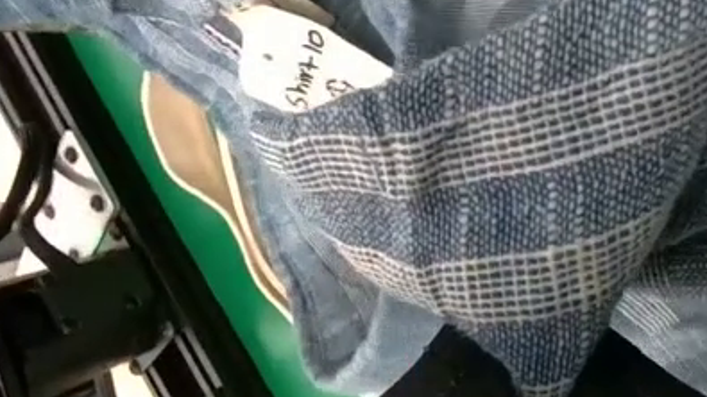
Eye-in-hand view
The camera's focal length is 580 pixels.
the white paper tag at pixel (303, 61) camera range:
171 millimeters
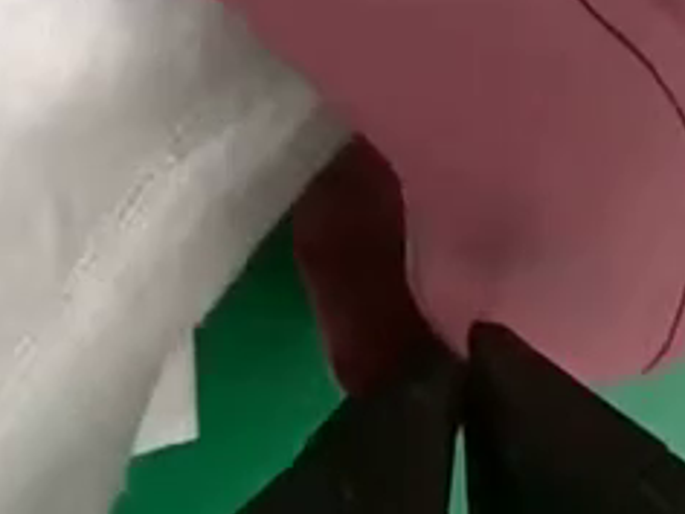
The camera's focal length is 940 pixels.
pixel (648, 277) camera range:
129 millimeters
